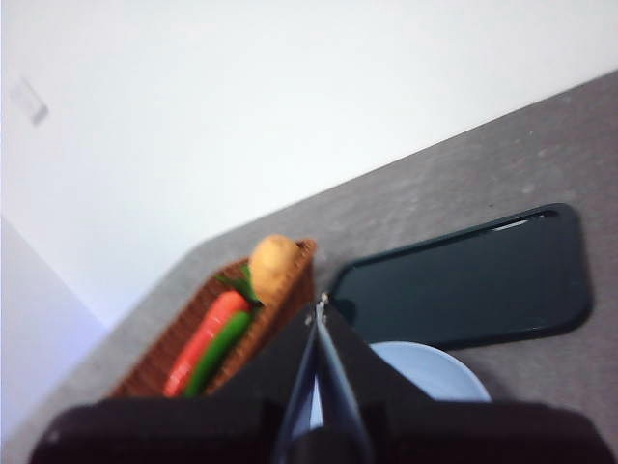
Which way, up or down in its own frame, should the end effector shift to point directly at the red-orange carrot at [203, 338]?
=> The gripper should go down.
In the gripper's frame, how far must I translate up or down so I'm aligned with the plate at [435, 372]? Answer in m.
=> Move 0.136 metres down.
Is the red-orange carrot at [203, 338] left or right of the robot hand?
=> Hmm, left.
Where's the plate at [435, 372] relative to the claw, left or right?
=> Right for the plate at [435, 372].
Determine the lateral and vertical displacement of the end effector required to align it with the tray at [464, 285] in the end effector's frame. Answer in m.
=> Move the gripper 0.131 metres right and 0.113 metres down.
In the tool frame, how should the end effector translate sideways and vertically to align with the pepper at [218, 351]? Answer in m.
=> Go 0.107 metres left and 0.222 metres down.
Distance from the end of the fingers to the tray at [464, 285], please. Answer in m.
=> Estimated at 0.295 metres.
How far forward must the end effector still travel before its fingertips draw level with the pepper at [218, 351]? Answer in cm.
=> About 29.0 centimetres, forward only.
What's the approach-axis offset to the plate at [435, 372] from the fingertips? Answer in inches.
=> 5.9 inches in the pointing direction.
